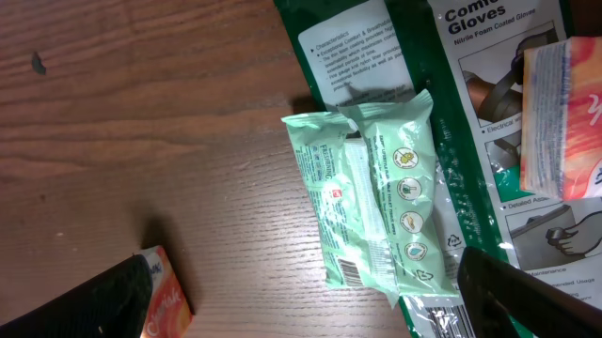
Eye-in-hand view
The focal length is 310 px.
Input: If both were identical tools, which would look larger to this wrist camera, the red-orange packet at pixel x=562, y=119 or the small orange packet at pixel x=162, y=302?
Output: the red-orange packet
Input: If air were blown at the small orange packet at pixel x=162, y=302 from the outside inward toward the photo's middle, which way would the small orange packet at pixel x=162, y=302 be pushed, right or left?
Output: right
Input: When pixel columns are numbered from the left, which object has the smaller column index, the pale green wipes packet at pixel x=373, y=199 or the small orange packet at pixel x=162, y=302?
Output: the small orange packet
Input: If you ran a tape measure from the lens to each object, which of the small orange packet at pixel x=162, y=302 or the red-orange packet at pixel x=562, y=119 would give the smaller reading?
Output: the red-orange packet
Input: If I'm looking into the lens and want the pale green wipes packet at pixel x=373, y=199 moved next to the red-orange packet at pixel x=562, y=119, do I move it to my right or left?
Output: left
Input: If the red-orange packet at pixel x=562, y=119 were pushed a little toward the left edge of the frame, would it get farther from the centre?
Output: no
